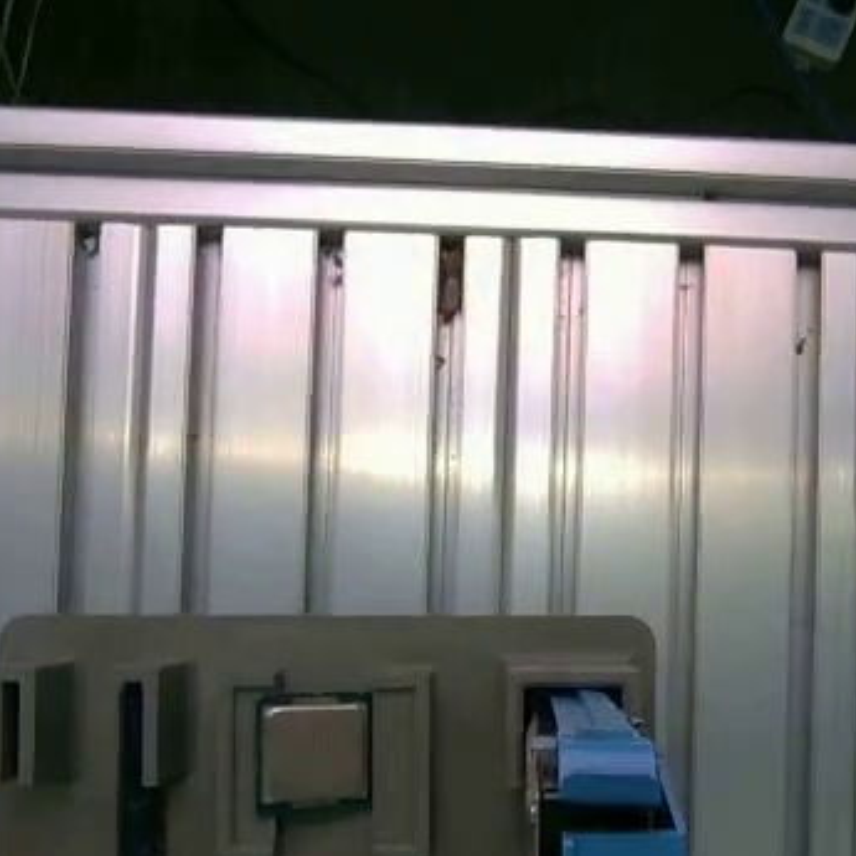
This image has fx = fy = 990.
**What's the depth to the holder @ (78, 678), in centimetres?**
about 30.7 cm

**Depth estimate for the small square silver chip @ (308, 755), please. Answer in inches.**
about 11.9 in

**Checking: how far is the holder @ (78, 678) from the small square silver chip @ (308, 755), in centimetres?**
about 7.8 cm

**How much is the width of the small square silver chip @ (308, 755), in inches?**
about 1.3 in

